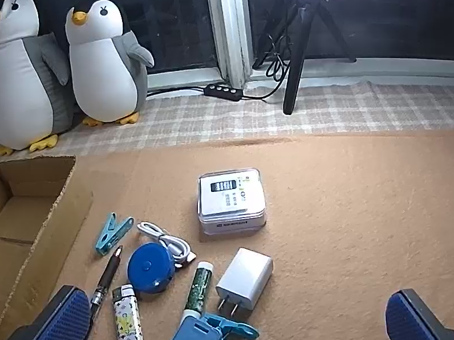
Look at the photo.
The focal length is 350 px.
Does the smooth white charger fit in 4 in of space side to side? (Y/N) Y
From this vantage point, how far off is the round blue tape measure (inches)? around 13 in
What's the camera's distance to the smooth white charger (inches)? around 12 in
